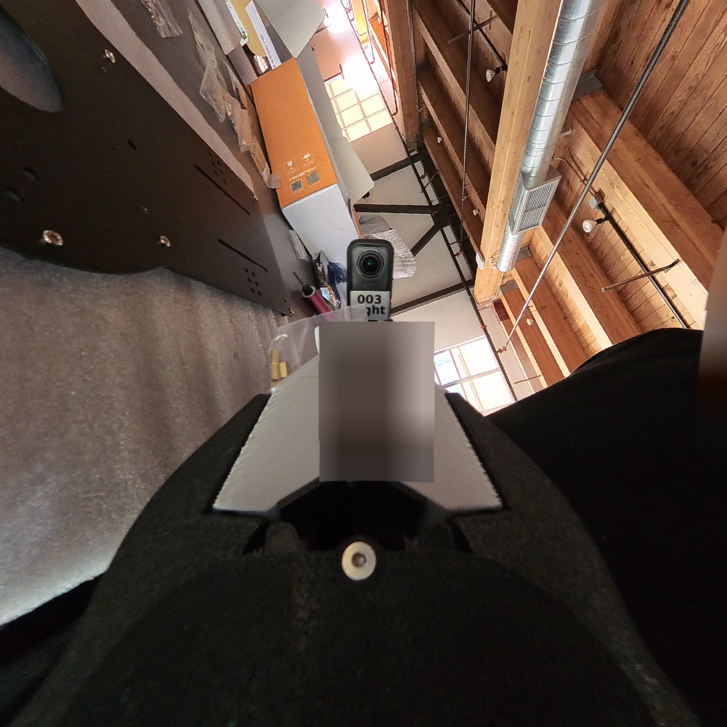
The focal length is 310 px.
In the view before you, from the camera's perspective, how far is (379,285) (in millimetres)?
303

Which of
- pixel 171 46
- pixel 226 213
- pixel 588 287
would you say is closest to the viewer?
pixel 226 213

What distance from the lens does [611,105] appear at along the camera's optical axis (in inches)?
102.00

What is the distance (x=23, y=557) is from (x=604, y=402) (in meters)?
0.320

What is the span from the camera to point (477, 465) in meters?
0.073

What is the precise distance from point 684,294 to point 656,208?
67.1 centimetres

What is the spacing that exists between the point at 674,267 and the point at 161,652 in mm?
3241

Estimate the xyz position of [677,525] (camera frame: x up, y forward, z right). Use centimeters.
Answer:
(-8.6, 16.2, 16.7)

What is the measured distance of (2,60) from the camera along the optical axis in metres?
0.109

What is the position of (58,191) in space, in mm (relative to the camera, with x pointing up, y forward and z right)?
(60, 107, -107)

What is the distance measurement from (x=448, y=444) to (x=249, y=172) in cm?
40.0

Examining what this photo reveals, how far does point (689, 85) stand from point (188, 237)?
3418mm

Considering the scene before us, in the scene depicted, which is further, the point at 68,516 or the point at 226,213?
the point at 226,213

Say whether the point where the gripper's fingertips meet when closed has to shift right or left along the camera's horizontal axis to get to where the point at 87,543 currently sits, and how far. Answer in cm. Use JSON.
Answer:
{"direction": "left", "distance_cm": 8.0}

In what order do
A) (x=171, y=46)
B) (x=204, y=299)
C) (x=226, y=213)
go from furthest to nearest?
(x=171, y=46) > (x=226, y=213) > (x=204, y=299)

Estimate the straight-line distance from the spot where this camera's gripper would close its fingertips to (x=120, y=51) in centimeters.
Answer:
22.7

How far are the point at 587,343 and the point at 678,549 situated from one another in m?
4.957

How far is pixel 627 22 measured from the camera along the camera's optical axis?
2.279 metres

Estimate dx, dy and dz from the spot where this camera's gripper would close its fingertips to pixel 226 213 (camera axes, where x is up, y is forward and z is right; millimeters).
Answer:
(98, 77, -103)

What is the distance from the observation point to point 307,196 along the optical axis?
41.1 centimetres

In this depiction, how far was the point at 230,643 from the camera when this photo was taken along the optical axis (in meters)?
0.043

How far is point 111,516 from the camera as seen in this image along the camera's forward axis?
9.7 centimetres

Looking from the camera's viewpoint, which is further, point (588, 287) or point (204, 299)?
point (588, 287)

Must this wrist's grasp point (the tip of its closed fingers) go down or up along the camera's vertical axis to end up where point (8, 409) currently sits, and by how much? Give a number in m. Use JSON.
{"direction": "down", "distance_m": 0.027}

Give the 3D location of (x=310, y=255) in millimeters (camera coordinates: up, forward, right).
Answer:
(183, 514, -90)

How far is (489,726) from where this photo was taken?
0.037m
